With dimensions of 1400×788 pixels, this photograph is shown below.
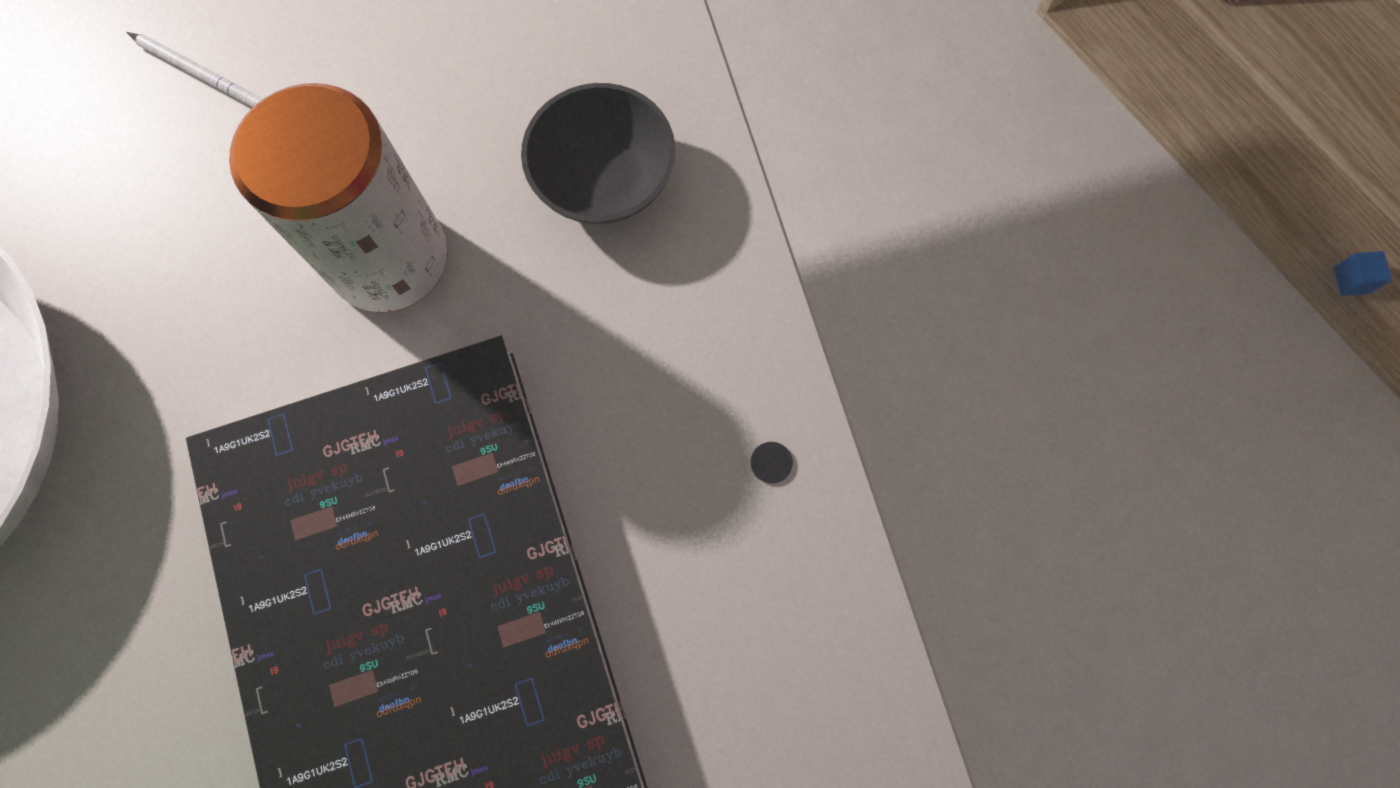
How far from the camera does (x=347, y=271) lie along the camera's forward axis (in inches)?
18.84

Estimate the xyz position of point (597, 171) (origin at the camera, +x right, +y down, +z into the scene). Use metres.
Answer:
(-0.057, -0.124, 0.555)

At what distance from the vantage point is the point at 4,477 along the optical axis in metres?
0.511

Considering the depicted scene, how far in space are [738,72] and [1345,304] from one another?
92.6 centimetres

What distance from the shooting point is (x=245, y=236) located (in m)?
0.550

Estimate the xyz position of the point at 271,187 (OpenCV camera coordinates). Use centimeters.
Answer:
(-18.2, -8.8, 42.3)

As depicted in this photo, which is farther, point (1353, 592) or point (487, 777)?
point (1353, 592)

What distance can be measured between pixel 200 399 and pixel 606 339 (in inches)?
8.48

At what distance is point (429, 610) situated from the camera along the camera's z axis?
0.466 meters

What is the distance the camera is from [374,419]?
0.491 m

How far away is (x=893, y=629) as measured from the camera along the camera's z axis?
1.613 ft

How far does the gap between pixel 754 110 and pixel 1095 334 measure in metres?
0.593

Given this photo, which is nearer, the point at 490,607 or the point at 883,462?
the point at 490,607

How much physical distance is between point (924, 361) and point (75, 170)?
1067 millimetres

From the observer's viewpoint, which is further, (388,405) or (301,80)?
(301,80)

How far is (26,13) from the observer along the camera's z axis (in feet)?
1.934

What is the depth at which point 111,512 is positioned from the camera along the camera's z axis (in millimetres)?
510

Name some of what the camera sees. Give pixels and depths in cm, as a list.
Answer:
- can (339, 195): 42.3 cm
- bowl (598, 153): 55.8 cm
